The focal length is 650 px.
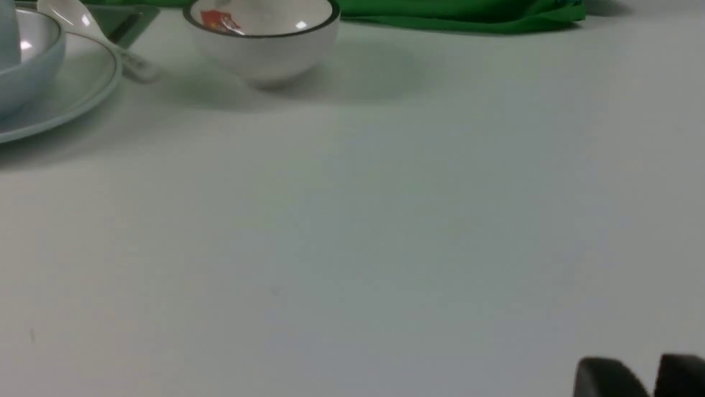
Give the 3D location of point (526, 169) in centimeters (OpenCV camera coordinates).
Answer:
(11.2, -1.9, 41.3)

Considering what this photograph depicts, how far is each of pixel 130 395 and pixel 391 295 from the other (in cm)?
12.4

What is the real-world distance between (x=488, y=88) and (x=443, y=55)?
7.0 centimetres

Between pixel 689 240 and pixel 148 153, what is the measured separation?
0.332m

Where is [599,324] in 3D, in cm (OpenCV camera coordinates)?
(11.8, 6.0, 30.1)

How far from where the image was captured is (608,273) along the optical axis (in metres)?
0.330

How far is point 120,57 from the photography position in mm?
503

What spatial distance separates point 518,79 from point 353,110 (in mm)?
142

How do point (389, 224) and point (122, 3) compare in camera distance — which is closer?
point (389, 224)

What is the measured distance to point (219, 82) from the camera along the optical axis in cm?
51.4

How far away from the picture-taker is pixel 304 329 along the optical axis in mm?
302

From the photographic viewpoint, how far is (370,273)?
333 mm

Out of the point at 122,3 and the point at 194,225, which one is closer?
the point at 194,225

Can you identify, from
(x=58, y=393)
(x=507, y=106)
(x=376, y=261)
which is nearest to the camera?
(x=58, y=393)

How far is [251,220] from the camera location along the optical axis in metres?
0.372

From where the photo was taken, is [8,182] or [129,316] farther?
[8,182]

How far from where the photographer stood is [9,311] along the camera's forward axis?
31.6cm

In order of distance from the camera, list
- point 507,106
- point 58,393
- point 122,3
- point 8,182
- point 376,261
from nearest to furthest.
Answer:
point 58,393 → point 376,261 → point 8,182 → point 507,106 → point 122,3

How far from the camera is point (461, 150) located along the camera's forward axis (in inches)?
17.00

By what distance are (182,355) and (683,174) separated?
321 mm

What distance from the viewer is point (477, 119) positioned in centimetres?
46.8

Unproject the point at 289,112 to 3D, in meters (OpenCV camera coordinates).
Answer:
(-0.045, -0.062, 0.476)

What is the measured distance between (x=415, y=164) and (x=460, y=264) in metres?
0.099
